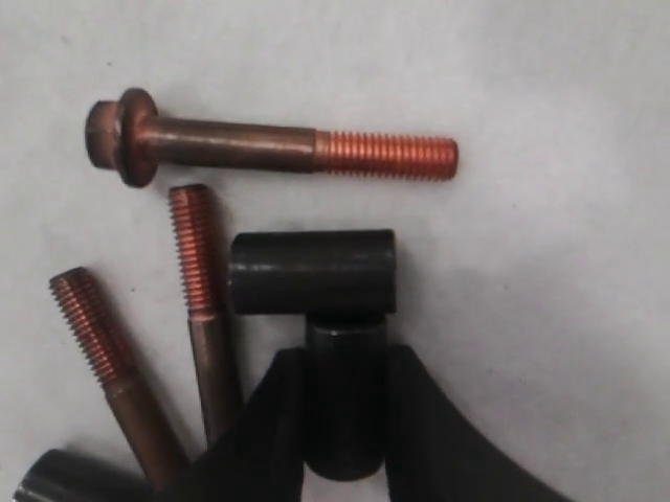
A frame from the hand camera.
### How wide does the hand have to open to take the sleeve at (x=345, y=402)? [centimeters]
1.5 cm

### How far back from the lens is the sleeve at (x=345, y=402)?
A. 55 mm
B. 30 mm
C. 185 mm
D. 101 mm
D

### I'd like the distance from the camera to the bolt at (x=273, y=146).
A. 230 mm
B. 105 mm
B

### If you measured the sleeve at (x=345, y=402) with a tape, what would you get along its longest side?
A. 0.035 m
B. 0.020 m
A

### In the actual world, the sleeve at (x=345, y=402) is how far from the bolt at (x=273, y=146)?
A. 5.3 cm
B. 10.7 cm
A

